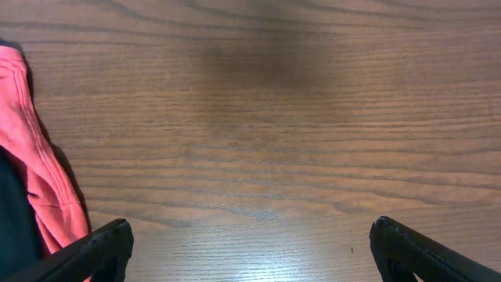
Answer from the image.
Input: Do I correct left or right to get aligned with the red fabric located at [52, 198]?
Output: Left
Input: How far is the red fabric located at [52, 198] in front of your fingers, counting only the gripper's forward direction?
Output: ~12.1 cm
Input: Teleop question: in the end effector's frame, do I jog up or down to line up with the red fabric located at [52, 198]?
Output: Down
